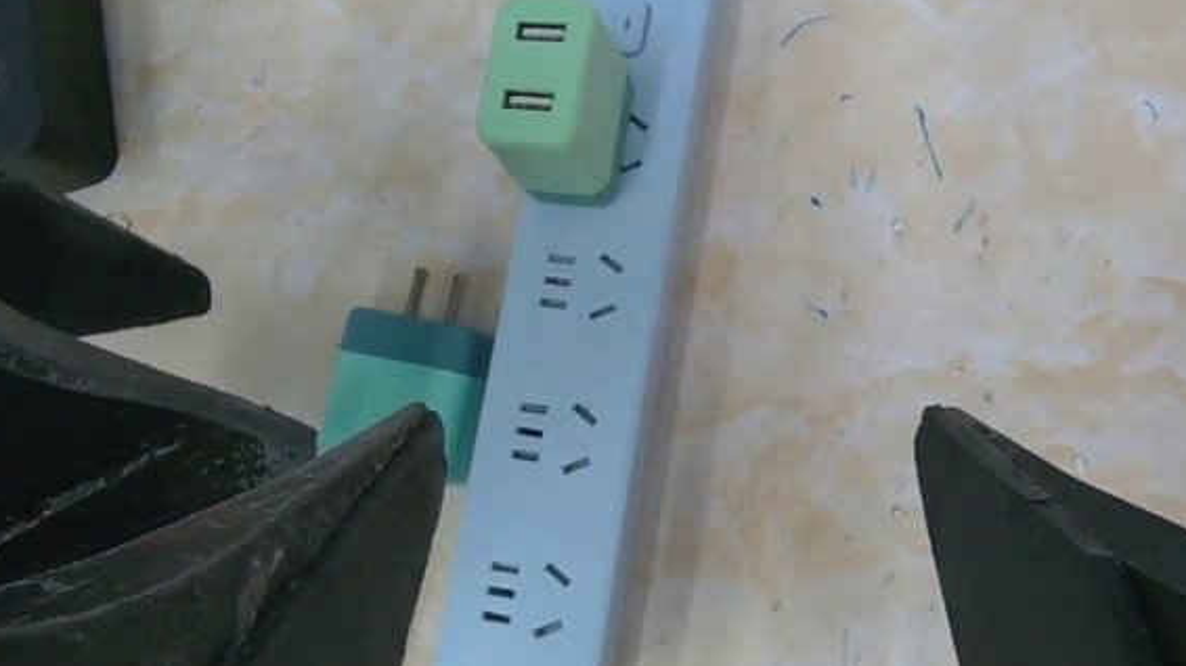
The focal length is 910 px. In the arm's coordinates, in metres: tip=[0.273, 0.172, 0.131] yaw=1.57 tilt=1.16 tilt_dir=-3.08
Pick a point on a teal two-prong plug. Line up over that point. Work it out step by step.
Teal two-prong plug: pixel (411, 361)
Going straight down, the gripper lands at: (750, 484)
Offset right in the image ≈ -0.092 m
Offset up in the image ≈ 0.033 m
Image right, in the arm's axes = (cos(yaw), sin(yaw)) = (cos(1.57), sin(1.57)) = (0.001, 1.000)
Image up, in the arm's axes = (-sin(yaw), cos(yaw)) = (-1.000, 0.001)
Move = offset right * image right + offset up * image up = -0.092 * (0.001, 1.000) + 0.033 * (-1.000, 0.001) = (-0.033, -0.092) m
New position = tip + move = (0.273, 0.172) + (-0.033, -0.092) = (0.240, 0.080) m
Distance to move = sqrt((-0.033)^2 + (-0.092)^2) = 0.098 m
Lined up to begin with (within 0.02 m)? 0.098 >= 0.02, so no
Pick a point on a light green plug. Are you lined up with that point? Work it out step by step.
Light green plug: pixel (552, 114)
Going straight down, the gripper lands at: (750, 484)
Offset right in the image ≈ -0.039 m
Offset up in the image ≈ 0.080 m
Image right, in the arm's axes = (cos(yaw), sin(yaw)) = (cos(1.57), sin(1.57)) = (0.001, 1.000)
Image up, in the arm's axes = (-sin(yaw), cos(yaw)) = (-1.000, 0.001)
Move = offset right * image right + offset up * image up = -0.039 * (0.001, 1.000) + 0.080 * (-1.000, 0.001) = (-0.080, -0.039) m
New position = tip + move = (0.273, 0.172) + (-0.080, -0.039) = (0.193, 0.133) m
Distance to move = sqrt((-0.080)^2 + (-0.039)^2) = 0.089 m
Lined up (within 0.02 m)? 0.089 >= 0.02, so no
